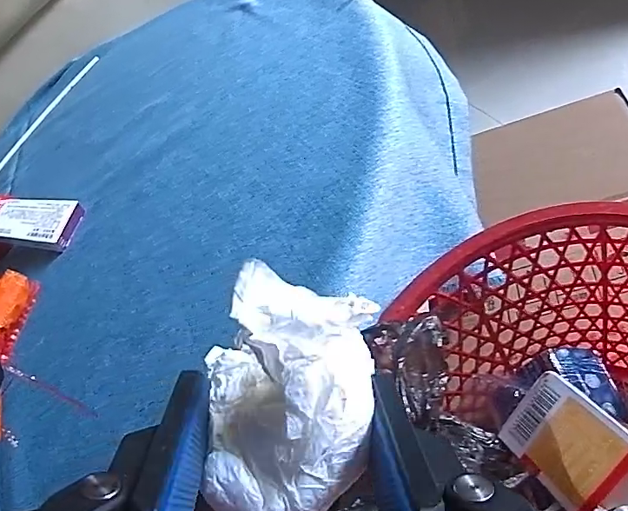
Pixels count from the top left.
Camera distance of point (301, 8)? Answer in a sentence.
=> Point (301, 8) is at a depth of 48 centimetres.
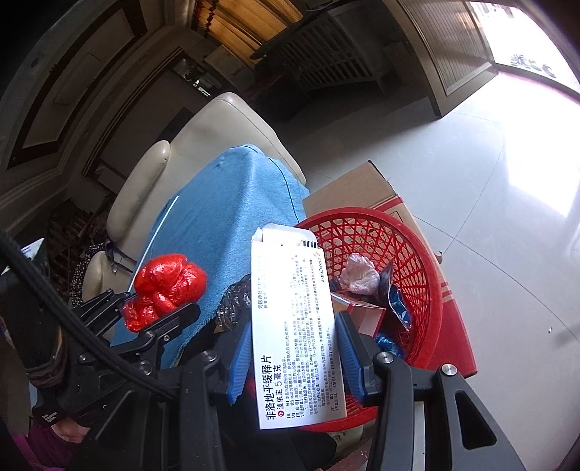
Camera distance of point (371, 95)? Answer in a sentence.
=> Point (371, 95) is at a depth of 146 centimetres.
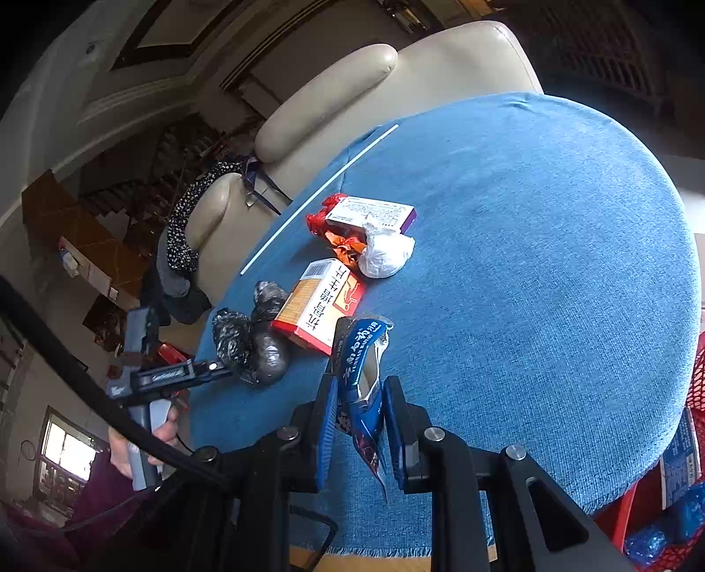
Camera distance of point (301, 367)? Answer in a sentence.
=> Point (301, 367) is at a depth of 27 centimetres.
